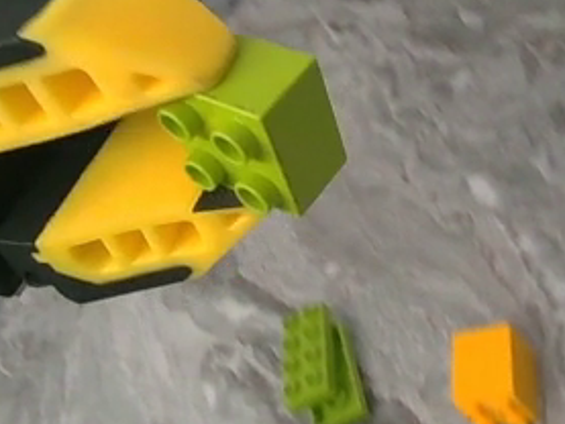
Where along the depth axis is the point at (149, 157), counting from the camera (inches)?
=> 7.9
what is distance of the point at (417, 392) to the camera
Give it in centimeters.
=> 45.3
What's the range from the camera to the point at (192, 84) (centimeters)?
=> 15.8
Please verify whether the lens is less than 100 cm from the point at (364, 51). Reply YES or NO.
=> YES
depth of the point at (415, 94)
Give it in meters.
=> 0.606
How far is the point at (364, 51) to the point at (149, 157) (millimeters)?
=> 507
